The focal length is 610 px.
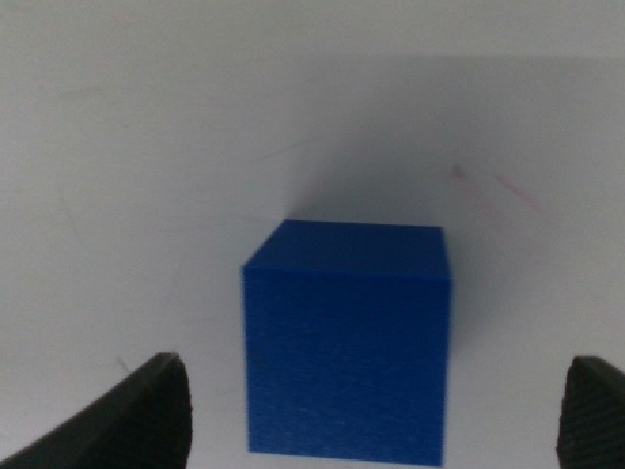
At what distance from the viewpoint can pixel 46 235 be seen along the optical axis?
0.205 meters

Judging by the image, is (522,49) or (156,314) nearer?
(522,49)

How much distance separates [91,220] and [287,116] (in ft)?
0.239

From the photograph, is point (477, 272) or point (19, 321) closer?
point (477, 272)

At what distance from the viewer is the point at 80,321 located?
0.688 feet

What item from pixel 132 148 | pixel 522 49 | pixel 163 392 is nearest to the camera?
pixel 163 392

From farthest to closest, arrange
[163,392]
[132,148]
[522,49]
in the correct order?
[132,148] > [522,49] > [163,392]

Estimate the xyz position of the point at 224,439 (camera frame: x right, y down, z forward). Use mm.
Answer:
(-30, 70, 212)

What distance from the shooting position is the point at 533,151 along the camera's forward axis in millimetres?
177

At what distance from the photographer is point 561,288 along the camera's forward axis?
0.184 m

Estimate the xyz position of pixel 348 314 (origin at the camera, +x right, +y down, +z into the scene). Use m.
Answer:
(0.008, 0.019, 0.142)

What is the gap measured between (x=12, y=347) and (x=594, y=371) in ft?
0.619

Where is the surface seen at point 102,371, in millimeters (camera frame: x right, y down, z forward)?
(-72, 47, 213)

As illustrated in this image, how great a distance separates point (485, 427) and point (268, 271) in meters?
0.101

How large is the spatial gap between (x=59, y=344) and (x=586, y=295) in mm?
173

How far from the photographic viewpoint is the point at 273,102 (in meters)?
0.184

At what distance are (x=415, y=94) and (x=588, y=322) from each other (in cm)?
8.7

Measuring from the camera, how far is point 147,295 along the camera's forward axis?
0.204m

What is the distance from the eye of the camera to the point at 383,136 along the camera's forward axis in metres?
0.181

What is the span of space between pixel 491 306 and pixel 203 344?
0.309ft

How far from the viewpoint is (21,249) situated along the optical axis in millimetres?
207

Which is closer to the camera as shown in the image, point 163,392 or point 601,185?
point 163,392

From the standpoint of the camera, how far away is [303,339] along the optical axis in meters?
0.145
